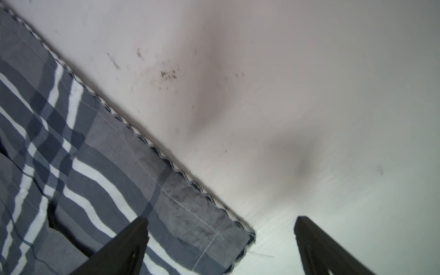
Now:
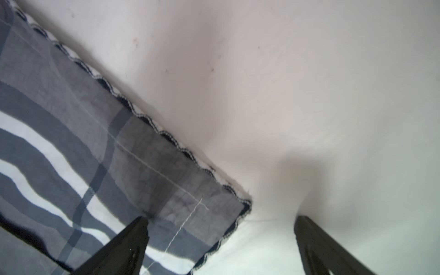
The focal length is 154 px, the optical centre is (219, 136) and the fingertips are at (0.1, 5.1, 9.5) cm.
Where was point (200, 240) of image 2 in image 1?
[218, 263]
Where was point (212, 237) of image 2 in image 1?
[227, 260]
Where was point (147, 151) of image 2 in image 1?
[181, 195]
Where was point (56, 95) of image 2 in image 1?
[121, 154]
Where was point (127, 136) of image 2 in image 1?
[169, 185]
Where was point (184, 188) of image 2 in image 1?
[206, 222]
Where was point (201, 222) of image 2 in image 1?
[219, 248]
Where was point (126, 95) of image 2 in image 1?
[169, 157]
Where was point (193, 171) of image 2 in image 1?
[213, 210]
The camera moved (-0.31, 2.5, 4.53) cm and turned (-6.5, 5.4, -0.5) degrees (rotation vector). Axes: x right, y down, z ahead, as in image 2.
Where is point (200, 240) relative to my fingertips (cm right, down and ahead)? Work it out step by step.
In image 1: (218, 263)
Lens distortion: small
Corrected for the turn = (218, 263) rotated by (6.5, -5.4, 0.5) degrees = (203, 237)
Parallax in x = 203 − 200 = 3 px, too small to triangulate
Depth by eye ≈ 10.8 cm
Right of the camera ≈ -1.3 cm
Down from the camera ≈ 6.8 cm
From the fingertips = (right, down, depth) − fingertips = (-1.3, 6.8, 10.8) − (0.1, 5.1, 9.5) = (-1.4, 1.7, 1.3) cm
Is that point where the fingertips would close? no
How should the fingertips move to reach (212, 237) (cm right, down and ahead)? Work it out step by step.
In image 1: (227, 260)
Lens distortion: small
Corrected for the turn = (227, 260) rotated by (6.5, -5.4, 0.5) degrees = (211, 233)
Parallax in y = 233 − 237 = -4 px, too small to triangulate
Depth by eye ≈ 10.6 cm
Right of the camera ≈ -0.5 cm
Down from the camera ≈ 6.5 cm
From the fingertips = (right, down, depth) − fingertips = (-0.5, 6.5, 10.6) − (0.1, 5.1, 9.5) = (-0.6, 1.4, 1.1) cm
Is that point where the fingertips would close? maybe
